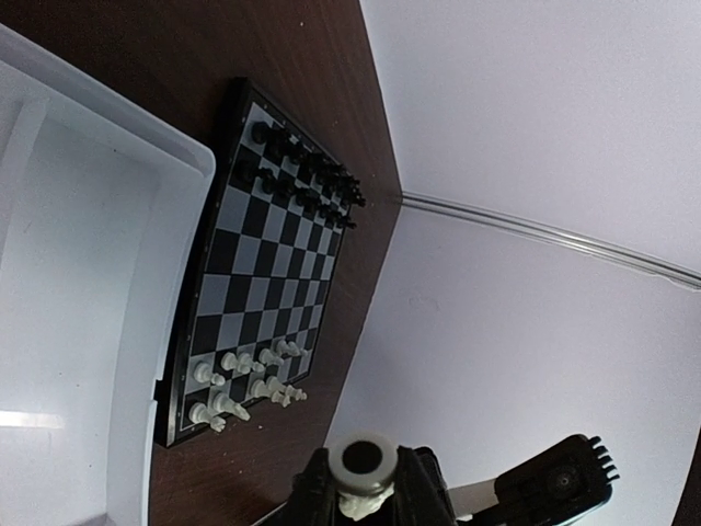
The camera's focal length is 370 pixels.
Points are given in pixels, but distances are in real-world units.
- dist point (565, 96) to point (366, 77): 0.30 meters.
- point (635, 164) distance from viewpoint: 0.51 meters.
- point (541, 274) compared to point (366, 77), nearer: Point (366, 77).
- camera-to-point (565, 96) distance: 0.45 meters.
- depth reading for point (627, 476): 0.64 meters.
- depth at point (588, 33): 0.33 meters.
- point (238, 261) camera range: 0.28 meters.
